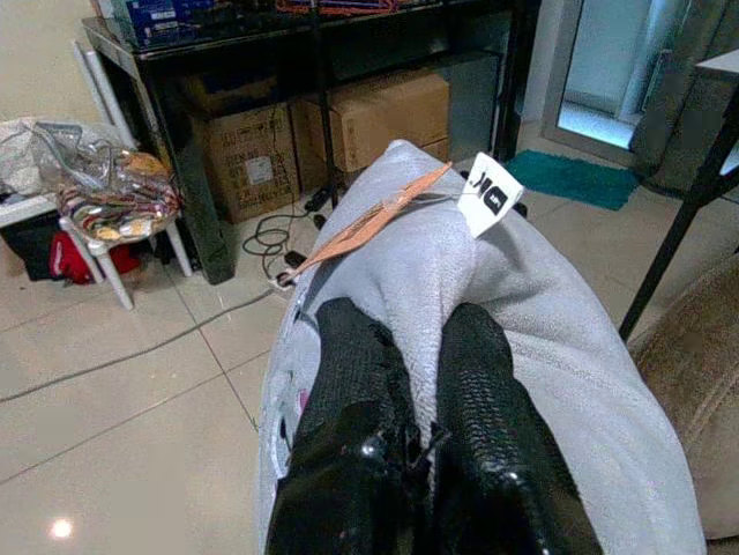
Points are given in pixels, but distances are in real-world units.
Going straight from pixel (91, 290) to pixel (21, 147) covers forty-six centimetres.
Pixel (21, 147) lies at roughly one hundred thirty-seven centimetres from the camera.
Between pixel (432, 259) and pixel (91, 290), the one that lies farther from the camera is pixel (91, 290).
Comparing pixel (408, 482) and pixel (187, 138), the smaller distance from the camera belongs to pixel (408, 482).
